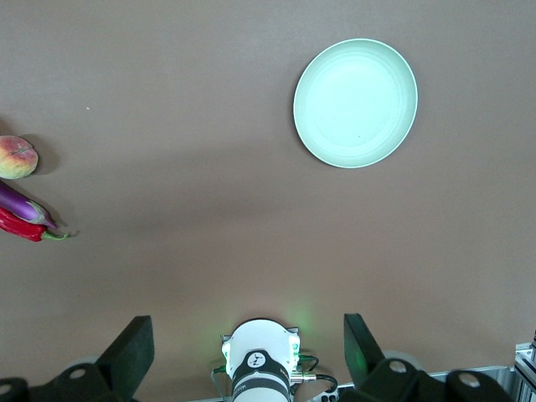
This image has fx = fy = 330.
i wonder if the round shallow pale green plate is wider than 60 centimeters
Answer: no
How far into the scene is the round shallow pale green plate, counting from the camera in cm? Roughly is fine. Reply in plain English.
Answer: Around 59 centimeters.
